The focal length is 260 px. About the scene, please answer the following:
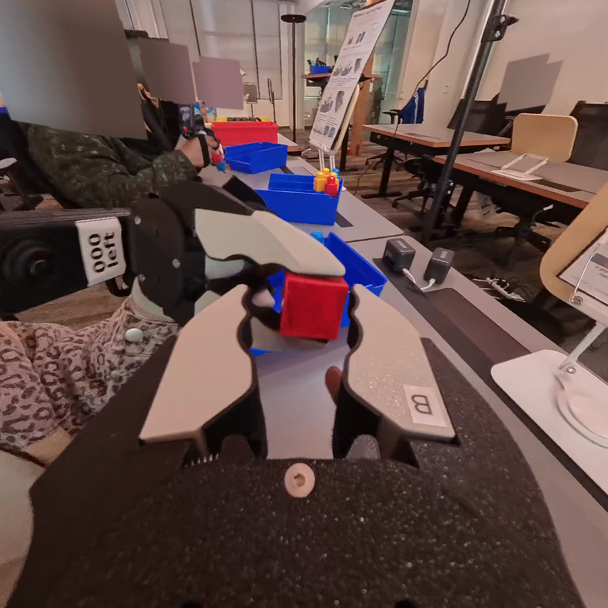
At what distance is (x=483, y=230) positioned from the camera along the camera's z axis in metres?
2.486

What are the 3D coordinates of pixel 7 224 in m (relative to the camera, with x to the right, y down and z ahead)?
(-0.130, -0.035, 0.112)

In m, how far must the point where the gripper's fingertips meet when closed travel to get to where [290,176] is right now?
0.951

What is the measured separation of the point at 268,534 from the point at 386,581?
0.063 feet

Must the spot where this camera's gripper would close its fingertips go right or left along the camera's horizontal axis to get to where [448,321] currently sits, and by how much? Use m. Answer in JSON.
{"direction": "right", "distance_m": 0.297}

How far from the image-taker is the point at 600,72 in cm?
311.2

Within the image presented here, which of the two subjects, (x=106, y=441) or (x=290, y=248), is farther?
(x=290, y=248)

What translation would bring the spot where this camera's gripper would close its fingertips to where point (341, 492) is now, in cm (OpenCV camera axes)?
(0.9, 4.4, -9.6)

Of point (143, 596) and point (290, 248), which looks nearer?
point (143, 596)

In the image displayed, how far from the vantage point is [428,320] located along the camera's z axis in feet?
1.711

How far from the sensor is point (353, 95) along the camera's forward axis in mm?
893

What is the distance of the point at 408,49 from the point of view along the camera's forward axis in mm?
4996

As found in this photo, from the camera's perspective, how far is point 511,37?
3857 millimetres

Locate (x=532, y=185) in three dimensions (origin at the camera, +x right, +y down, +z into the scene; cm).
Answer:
(122.3, -63.4, 136.7)

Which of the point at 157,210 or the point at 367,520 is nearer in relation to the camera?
the point at 367,520

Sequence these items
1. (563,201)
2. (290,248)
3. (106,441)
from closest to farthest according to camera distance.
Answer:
(106,441) → (290,248) → (563,201)

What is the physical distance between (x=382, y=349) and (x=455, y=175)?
7.645 feet

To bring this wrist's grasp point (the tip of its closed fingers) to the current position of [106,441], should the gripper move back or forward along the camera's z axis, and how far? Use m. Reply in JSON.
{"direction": "back", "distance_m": 0.085}

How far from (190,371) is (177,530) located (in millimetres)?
41

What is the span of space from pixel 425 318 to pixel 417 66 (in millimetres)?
6673

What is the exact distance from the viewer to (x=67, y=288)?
0.142 metres

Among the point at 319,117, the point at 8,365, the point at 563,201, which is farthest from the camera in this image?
the point at 563,201

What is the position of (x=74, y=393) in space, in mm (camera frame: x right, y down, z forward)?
(-243, 95, 271)

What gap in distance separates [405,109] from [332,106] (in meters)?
3.718

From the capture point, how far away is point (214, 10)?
490.8 centimetres

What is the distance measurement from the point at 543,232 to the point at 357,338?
341.1 centimetres

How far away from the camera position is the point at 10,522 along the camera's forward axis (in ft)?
0.678
